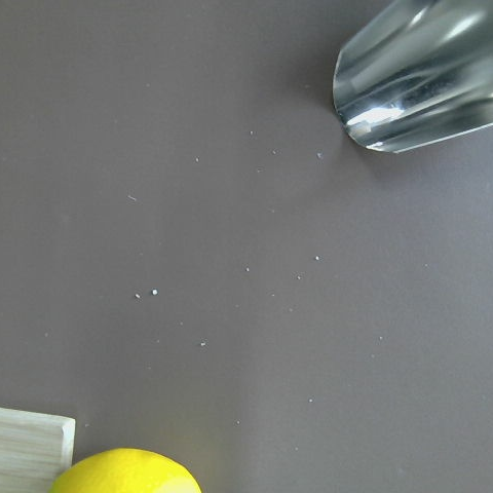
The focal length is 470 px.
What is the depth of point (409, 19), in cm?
27.4
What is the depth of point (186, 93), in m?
0.30
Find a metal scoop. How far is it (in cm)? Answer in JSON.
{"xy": [457, 67], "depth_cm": 27.0}
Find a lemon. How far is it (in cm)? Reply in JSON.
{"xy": [126, 471], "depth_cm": 25.8}
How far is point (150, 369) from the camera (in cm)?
30.0
